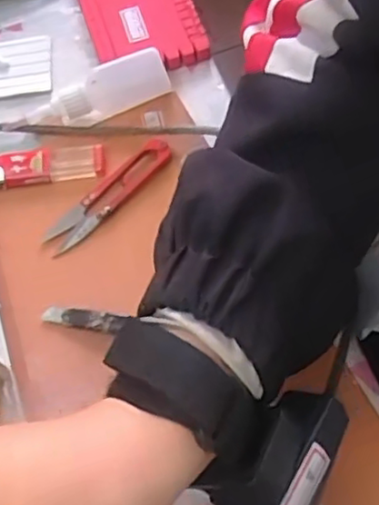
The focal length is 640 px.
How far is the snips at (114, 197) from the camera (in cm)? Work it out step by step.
Edges: (48, 245), (165, 140)
Actual size ≈ 10.3 cm
Size in the image = √((165 − 48)² + (245 − 140)²) = 157 px
Depth = focal length × actual size / size in the image = 640 × 10.3 / 157 = 42.0 cm
